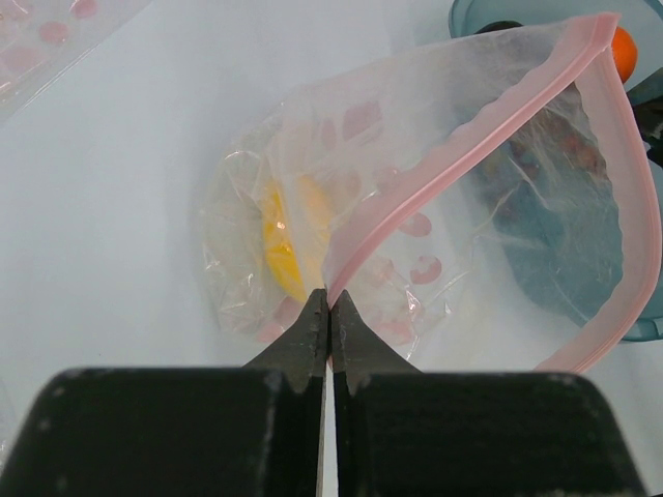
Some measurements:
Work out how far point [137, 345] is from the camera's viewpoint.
~32.9 cm

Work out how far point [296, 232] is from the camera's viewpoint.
~32.5 cm

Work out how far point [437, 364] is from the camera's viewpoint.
~36.6 cm

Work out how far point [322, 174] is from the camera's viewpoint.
~34.3 cm

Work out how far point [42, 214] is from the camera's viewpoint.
~34.5 cm

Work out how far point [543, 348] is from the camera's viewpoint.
~38.0 cm

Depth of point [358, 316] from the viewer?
~11.6 cm

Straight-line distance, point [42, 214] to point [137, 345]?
~14.1 cm

